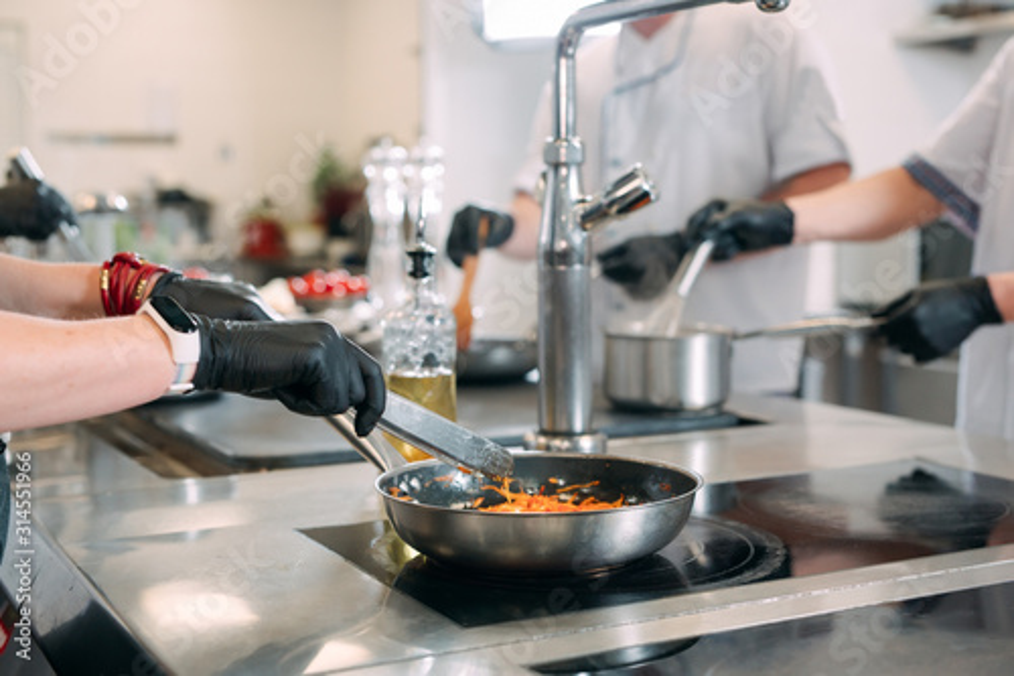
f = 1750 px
the metal tongs seen at (426, 439) grasp width:
0.03 meters
the frying pan seen at (530, 532) depth (from camera):
1.39 meters
